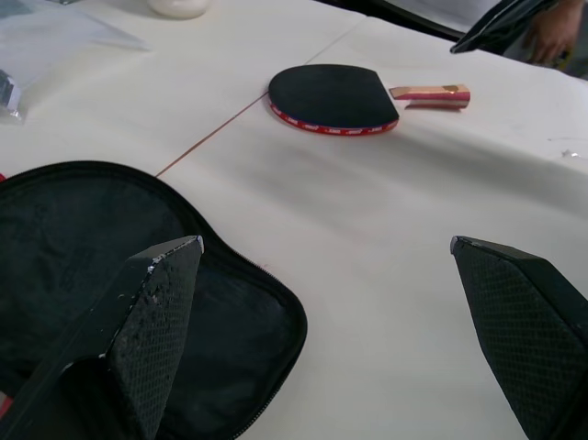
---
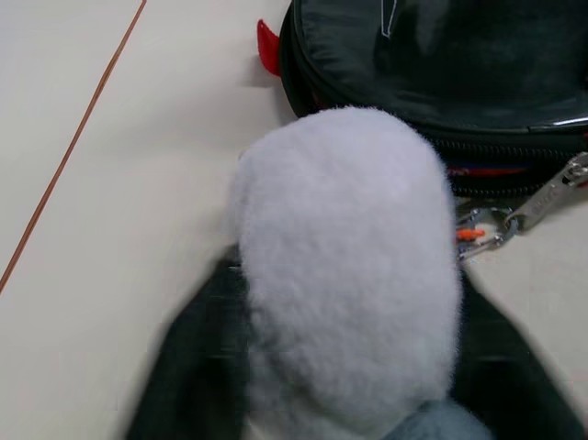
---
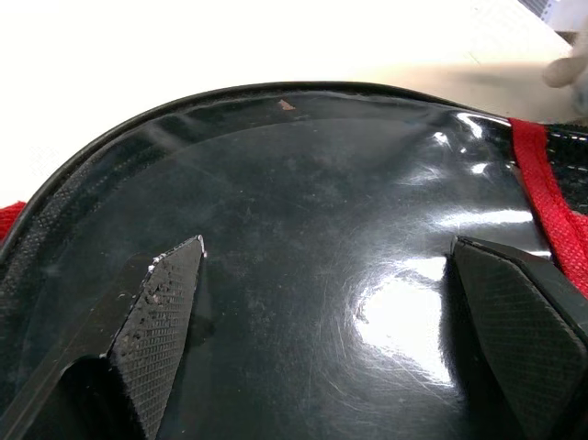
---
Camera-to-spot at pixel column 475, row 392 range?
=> ~8.7cm.
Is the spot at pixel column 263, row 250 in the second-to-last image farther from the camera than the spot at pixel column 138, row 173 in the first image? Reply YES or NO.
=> NO.
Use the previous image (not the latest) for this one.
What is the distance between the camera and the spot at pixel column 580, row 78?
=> ~11.9cm.
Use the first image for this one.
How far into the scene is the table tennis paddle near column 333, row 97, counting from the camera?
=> ~41.2cm.
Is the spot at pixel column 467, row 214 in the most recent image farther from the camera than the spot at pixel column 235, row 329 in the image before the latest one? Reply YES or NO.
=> YES.
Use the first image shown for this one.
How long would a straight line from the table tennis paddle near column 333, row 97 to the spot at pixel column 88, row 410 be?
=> ~40.3cm.
